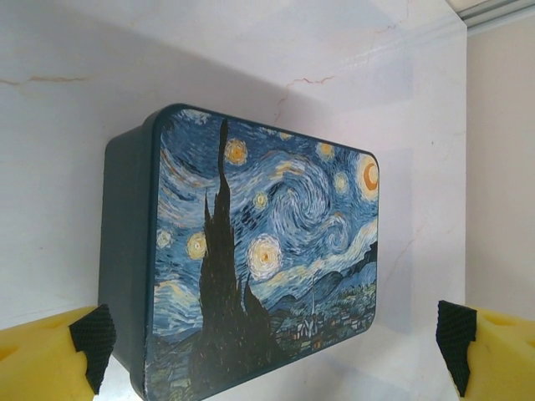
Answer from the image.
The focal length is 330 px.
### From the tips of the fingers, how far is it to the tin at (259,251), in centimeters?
About 7.3cm

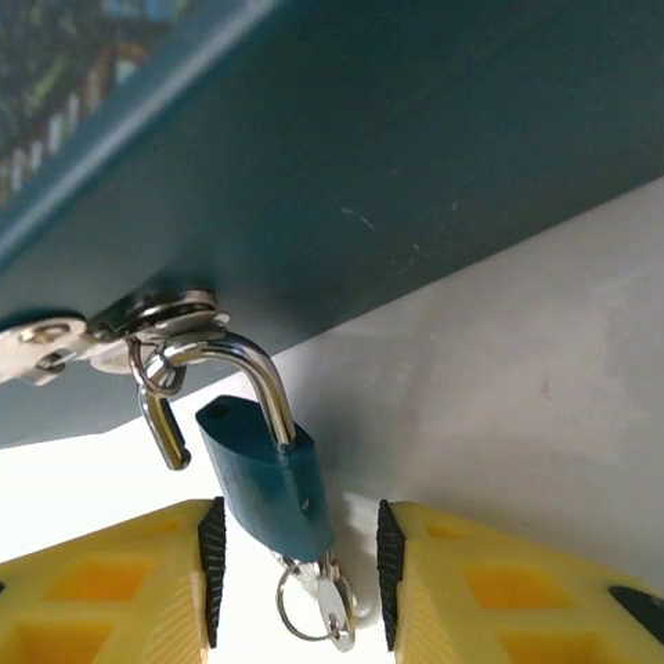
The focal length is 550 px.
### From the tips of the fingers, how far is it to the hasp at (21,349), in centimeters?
About 5.6cm

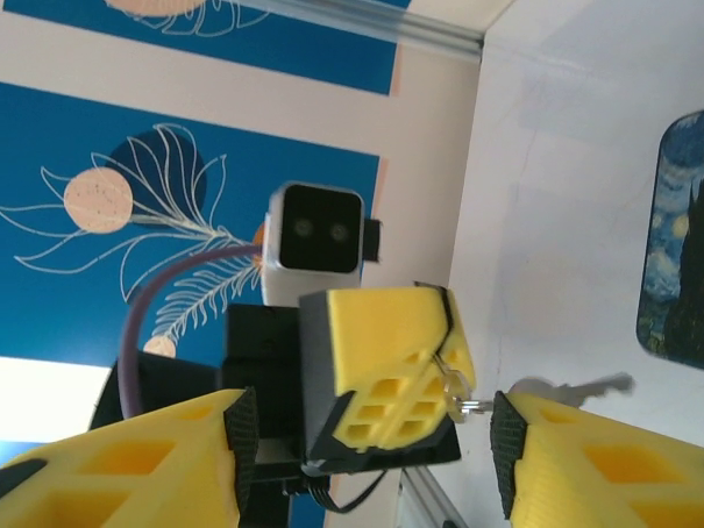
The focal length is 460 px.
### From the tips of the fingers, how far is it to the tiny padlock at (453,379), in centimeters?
About 5.5cm

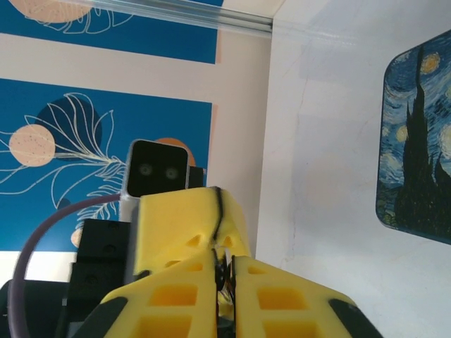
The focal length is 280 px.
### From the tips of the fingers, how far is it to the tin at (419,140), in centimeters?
About 16.3cm

